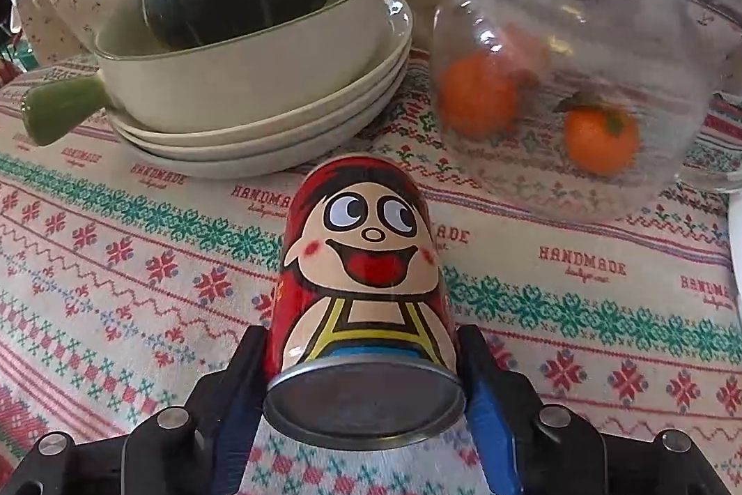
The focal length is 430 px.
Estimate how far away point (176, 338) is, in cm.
15.4
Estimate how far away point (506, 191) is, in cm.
18.6
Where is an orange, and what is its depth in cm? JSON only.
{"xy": [599, 136], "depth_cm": 17.6}
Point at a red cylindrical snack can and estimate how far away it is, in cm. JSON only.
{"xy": [363, 347], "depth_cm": 8.7}
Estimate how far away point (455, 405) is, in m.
0.097
